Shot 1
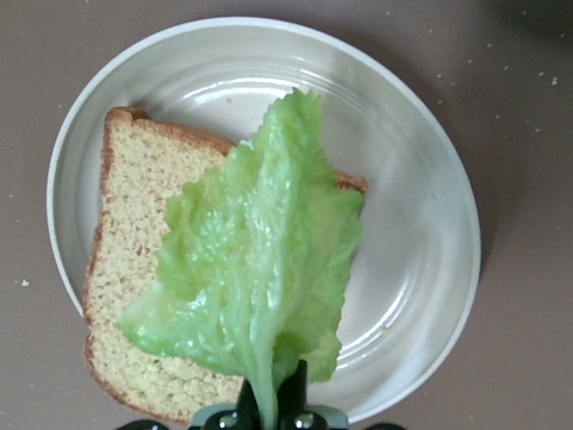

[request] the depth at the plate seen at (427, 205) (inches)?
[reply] About 7.6 inches.
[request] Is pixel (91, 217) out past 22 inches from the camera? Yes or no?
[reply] no
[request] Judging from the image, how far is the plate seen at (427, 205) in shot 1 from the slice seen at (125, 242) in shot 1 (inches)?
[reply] Around 5.4 inches.
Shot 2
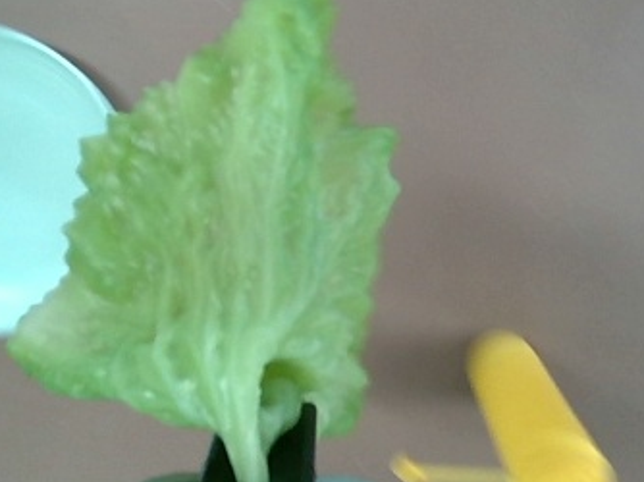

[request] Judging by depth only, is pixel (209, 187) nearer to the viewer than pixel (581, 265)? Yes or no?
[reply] yes
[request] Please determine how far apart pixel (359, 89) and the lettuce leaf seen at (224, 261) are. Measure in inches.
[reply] 13.9 inches or so.
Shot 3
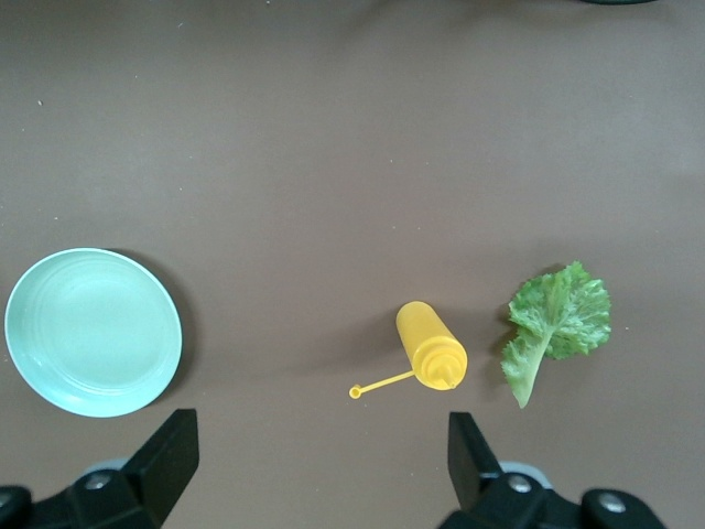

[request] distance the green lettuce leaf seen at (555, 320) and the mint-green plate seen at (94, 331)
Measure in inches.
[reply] About 21.3 inches.
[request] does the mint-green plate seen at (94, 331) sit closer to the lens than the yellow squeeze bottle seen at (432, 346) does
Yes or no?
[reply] no
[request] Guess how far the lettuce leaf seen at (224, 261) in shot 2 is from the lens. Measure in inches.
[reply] 5.5 inches or so.
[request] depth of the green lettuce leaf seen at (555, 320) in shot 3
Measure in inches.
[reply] Depth: 19.2 inches.
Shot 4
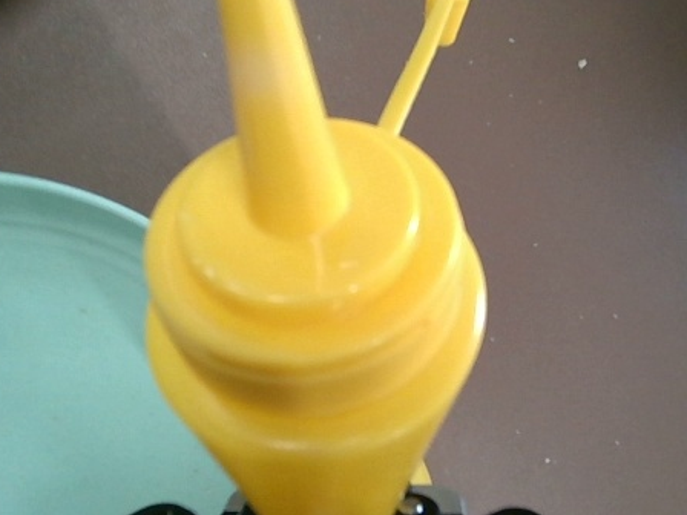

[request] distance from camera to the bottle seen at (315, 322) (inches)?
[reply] 2.4 inches from the camera.
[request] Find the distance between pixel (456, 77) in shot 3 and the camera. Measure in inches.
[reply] The camera is 18.4 inches from pixel (456, 77) in shot 3.
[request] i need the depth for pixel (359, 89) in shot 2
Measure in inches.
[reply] Close to 18.8 inches.
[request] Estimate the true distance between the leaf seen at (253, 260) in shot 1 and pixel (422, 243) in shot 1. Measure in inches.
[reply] It comes to 4.0 inches.
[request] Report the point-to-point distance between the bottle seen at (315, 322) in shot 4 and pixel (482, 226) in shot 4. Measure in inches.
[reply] Close to 7.9 inches.
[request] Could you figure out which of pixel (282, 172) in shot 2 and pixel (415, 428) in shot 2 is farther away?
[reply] Pixel (415, 428) in shot 2 is deeper.
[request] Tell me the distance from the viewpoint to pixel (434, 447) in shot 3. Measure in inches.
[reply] Roughly 20.9 inches.
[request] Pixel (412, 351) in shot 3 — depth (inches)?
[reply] Depth: 15.3 inches.
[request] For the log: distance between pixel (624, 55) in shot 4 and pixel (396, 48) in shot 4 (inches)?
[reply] I'd say 4.5 inches.
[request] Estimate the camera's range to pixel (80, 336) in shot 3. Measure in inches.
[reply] It's about 19.7 inches away.
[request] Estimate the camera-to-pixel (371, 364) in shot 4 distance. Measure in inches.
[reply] Somewhere near 2.5 inches.
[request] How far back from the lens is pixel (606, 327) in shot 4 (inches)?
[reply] Close to 10.4 inches.
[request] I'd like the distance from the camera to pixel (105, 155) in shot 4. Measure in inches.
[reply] Somewhere near 8.5 inches.
